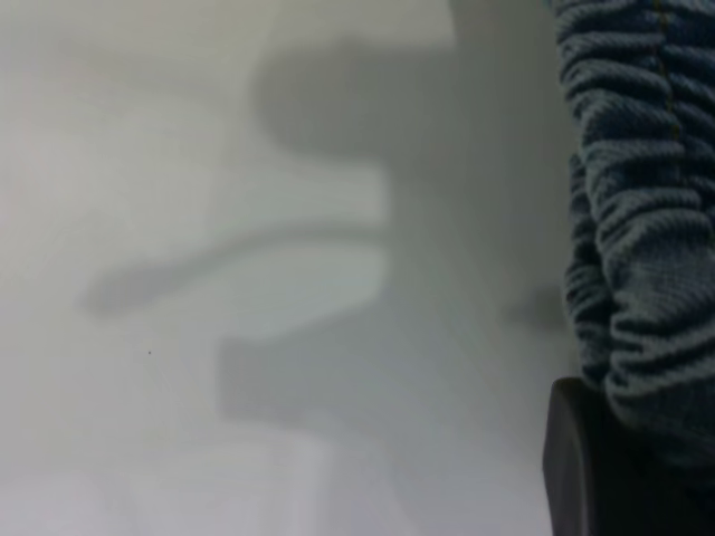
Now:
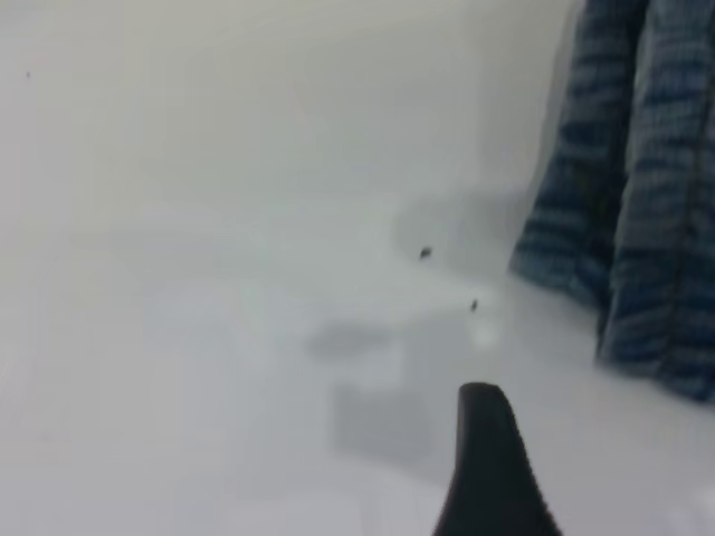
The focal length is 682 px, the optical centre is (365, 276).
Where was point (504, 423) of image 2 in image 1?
on the gripper
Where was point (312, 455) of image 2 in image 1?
out of view
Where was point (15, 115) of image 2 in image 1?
out of view
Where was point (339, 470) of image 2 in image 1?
out of view
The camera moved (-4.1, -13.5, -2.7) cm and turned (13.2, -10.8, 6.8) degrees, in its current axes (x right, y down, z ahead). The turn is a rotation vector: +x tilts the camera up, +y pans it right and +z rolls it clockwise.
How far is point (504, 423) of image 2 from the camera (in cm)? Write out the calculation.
Same point in image 1: it moves with the camera, so can't triangulate
Depth by eye ≈ 10.8 cm
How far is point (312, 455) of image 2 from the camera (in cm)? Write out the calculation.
Same point in image 1: out of view, so can't triangulate
Depth by eye ≈ 22.2 cm
